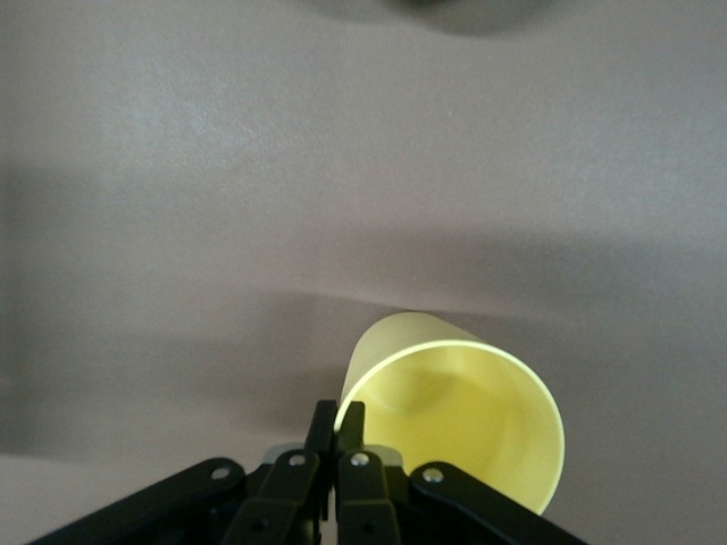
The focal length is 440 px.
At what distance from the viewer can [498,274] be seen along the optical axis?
0.703ft

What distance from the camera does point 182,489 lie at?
0.103m

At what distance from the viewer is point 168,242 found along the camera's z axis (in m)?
0.211

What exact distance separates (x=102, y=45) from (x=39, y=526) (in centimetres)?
25.1

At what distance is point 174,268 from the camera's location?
214mm

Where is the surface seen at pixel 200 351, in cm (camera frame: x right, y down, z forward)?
(-8.4, 3.7, 22.1)

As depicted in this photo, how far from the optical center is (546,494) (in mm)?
146

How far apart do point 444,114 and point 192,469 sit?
0.172m

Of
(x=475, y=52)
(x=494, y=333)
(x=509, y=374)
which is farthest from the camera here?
(x=494, y=333)

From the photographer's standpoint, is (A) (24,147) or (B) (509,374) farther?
(A) (24,147)

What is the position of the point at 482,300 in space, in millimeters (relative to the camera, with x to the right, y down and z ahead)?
(57, 11, 217)

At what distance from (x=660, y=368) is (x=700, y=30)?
0.159 m

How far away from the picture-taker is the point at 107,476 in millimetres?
234

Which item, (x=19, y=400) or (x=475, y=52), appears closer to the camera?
(x=475, y=52)

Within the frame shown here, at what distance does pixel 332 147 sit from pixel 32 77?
0.138 meters

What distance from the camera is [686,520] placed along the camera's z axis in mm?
240

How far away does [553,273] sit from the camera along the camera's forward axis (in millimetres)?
214
